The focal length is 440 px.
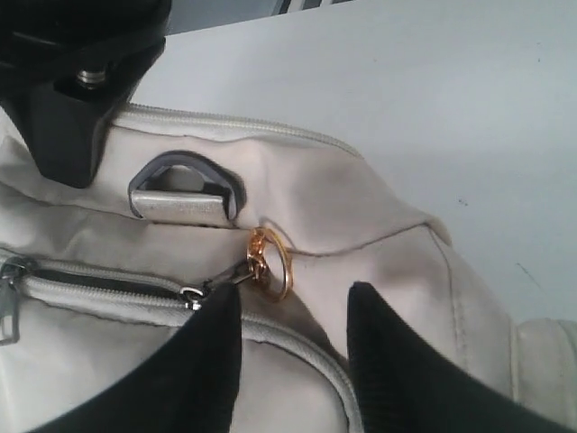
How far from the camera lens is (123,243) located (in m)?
0.184

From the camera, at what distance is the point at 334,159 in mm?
161

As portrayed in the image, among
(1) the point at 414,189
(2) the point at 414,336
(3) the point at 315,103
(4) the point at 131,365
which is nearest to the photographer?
(2) the point at 414,336

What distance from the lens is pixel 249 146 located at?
165 mm

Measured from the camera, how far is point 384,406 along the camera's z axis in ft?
0.248

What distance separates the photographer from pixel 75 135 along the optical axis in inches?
6.39

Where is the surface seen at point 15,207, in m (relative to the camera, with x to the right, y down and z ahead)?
(-0.111, 0.004, 0.185)

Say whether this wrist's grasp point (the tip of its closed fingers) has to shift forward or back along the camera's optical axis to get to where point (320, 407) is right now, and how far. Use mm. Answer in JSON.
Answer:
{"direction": "forward", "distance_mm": 26}

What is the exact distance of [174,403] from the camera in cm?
6.6

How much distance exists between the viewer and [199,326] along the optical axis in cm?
9.1

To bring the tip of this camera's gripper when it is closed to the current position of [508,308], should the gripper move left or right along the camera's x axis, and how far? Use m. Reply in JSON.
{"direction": "right", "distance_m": 0.134}

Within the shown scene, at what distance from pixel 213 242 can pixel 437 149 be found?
9.58 inches

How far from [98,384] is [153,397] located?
0.321 feet

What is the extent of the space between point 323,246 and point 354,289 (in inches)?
1.71

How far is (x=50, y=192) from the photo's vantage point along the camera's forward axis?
194mm

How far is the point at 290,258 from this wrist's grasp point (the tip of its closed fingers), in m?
0.045

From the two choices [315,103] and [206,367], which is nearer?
[206,367]

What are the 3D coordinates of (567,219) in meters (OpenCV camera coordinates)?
(0.180, 0.014, 0.287)

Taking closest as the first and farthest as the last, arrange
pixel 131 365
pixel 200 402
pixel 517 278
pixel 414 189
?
pixel 200 402
pixel 131 365
pixel 517 278
pixel 414 189

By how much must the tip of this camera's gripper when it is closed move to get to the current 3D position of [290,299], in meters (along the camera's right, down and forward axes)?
(0.000, 0.006, 0.045)

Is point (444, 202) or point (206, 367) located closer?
point (206, 367)

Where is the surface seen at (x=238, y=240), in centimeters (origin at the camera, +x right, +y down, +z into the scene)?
(-1.9, 1.8, 18.0)

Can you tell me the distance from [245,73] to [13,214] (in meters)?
0.375

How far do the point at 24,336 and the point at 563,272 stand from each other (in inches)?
11.13

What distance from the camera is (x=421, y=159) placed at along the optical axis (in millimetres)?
362

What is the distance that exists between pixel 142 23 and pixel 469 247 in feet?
0.833

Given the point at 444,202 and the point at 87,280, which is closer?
the point at 87,280
